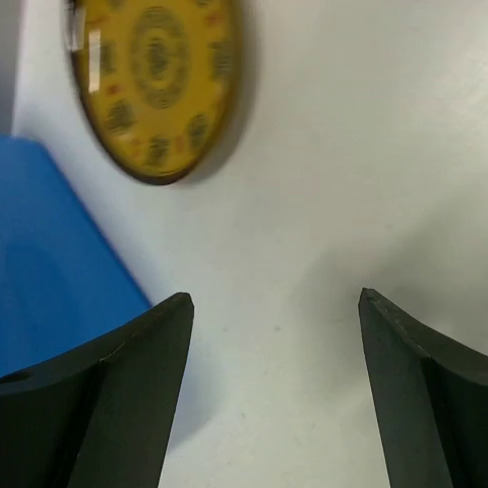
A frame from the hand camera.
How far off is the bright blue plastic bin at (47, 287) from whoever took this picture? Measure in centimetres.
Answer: Seen from the camera, the bright blue plastic bin lies at a depth of 26.6 centimetres.
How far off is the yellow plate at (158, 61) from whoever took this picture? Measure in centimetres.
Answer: Seen from the camera, the yellow plate lies at a depth of 23.0 centimetres.
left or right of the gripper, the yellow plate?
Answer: With respect to the fingers, the yellow plate is located on the left.
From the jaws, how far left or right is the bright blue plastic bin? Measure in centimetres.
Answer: The sideways correction needed to align the end effector with the bright blue plastic bin is 15.6 centimetres to the left.
